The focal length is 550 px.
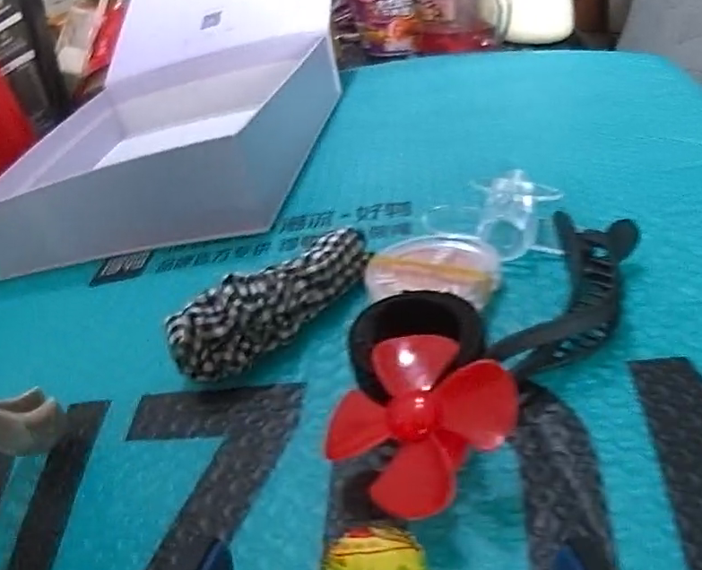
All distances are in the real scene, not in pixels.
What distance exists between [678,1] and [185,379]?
33.63 inches

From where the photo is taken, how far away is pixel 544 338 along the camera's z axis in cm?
16.4

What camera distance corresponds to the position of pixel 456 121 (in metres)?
0.358

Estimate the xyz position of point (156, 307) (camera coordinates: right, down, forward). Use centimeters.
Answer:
(-9.5, 0.8, 25.8)

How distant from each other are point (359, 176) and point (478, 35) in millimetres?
256

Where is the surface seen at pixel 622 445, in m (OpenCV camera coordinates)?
(0.082, 0.046, 0.147)

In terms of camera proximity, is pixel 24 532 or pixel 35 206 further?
pixel 35 206

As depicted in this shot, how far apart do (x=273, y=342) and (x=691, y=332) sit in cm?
15.6

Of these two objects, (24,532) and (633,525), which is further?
(24,532)

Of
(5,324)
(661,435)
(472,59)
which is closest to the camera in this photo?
(661,435)

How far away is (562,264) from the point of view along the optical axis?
0.219 m

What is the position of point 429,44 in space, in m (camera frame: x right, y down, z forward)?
(0.072, -0.239, 0.504)

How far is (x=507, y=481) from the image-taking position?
0.482 feet

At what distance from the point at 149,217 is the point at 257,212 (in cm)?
6.4

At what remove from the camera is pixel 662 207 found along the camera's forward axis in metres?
0.240

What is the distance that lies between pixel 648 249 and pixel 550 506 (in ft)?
0.444

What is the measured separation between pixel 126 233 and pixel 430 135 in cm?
19.4

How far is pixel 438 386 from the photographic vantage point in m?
0.142

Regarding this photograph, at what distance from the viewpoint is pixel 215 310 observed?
0.195 metres

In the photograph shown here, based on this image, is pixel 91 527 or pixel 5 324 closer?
pixel 91 527

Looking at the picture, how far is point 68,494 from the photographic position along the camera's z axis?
0.176 m

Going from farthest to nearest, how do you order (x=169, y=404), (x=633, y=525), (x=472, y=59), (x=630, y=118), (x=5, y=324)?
(x=472, y=59), (x=630, y=118), (x=5, y=324), (x=169, y=404), (x=633, y=525)

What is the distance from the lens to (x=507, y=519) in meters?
0.137
